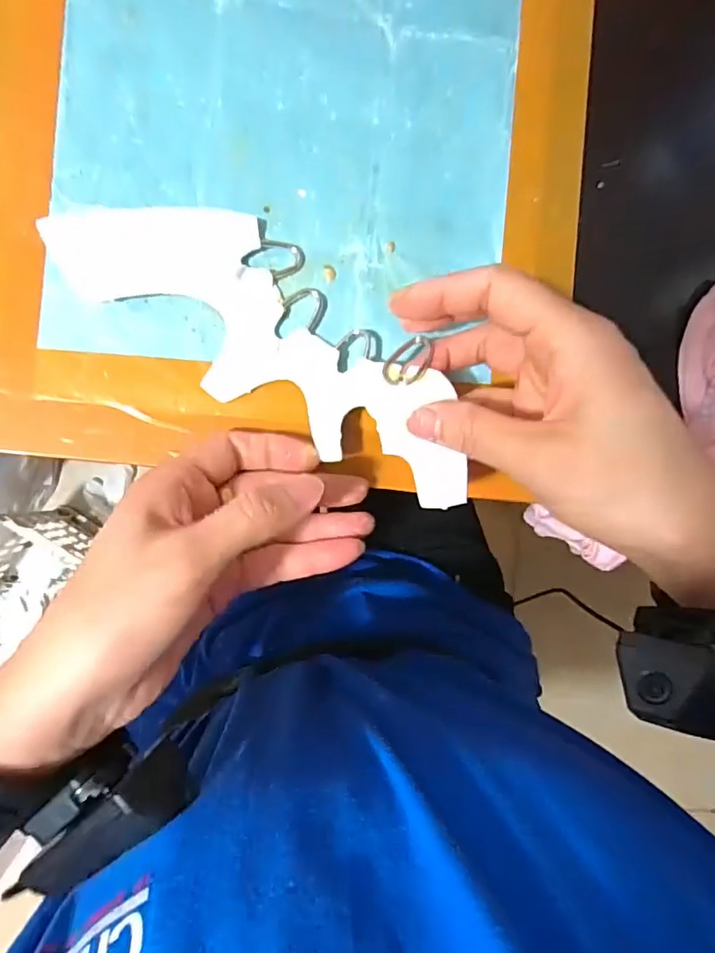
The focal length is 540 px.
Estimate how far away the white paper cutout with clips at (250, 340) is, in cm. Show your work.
Edges: (83, 208), (466, 501)
Actual size ≈ 22.6 cm
Apparent size = √((466 − 83)² + (501 − 208)²) = 482 px
Depth = focal length × actual size ÷ apparent size = 540 × 22.6 ÷ 482 = 25.3 cm
